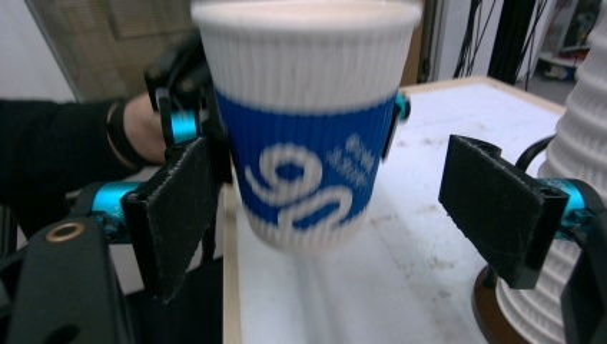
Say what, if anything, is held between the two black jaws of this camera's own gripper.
The jaws are open and do not appear to be holding anything.
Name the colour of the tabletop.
Mostly white
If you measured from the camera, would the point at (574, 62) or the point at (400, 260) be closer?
The point at (400, 260)
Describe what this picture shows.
A blue and white paper cup is held up near a white tabletop by someone in a dark sleeve, with open black gripper jaws in the foreground and a ribbed white object on the right.
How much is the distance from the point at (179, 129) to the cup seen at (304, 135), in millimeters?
57 millimeters
